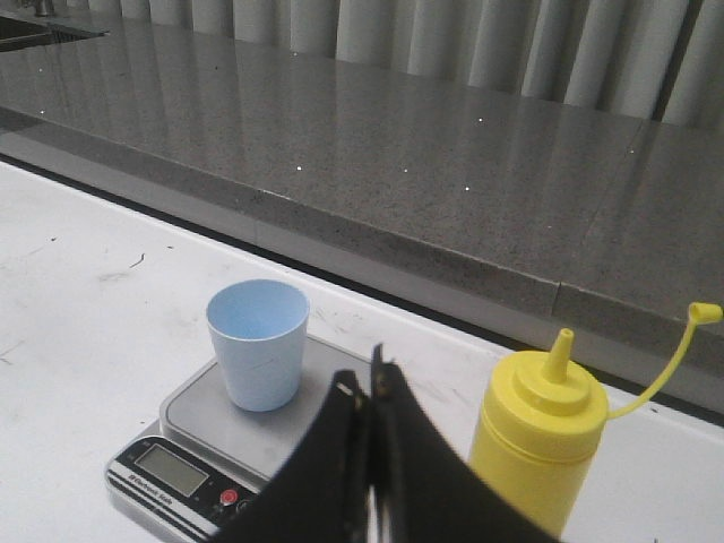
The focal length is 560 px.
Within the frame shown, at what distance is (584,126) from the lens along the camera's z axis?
918 millimetres

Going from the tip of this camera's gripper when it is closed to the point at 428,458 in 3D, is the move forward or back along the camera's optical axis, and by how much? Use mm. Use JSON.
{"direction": "back", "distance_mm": 38}

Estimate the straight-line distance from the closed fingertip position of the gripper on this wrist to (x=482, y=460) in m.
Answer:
0.21

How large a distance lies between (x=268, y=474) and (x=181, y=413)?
90mm

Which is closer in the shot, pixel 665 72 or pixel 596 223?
pixel 596 223

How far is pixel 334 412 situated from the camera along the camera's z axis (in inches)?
3.65

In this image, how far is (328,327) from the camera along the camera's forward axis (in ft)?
1.93

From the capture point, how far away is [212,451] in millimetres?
404

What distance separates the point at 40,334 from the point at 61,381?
81 mm

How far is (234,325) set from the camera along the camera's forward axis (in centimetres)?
42.7

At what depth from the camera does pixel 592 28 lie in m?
0.97

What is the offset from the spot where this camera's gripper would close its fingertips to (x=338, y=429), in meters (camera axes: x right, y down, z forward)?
(-0.006, -0.005, -0.029)

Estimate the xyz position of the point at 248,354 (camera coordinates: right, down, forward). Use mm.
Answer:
(-76, 66, 385)

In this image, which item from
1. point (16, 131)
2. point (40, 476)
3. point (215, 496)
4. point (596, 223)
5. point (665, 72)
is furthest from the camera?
point (665, 72)

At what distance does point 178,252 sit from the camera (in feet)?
2.29

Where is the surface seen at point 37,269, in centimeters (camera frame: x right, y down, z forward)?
(-37.1, 1.3, 65.0)

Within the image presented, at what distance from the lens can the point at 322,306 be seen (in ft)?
2.03

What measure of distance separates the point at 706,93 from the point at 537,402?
35.01 inches

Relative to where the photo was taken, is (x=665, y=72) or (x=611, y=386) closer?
(x=611, y=386)

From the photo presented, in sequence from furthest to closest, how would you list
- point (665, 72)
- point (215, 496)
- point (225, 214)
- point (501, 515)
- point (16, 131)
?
1. point (665, 72)
2. point (16, 131)
3. point (225, 214)
4. point (215, 496)
5. point (501, 515)

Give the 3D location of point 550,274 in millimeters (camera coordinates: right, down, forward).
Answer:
(179, 15, 521)

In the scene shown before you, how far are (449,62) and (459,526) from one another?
46.60 inches

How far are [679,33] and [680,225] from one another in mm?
474

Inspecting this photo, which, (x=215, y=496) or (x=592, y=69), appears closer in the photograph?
(x=215, y=496)

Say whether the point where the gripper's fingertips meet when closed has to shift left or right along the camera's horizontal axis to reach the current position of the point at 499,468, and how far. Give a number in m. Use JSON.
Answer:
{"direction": "right", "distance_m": 0.071}

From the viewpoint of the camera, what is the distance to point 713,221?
25.14 inches

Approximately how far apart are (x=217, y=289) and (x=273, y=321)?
225 millimetres
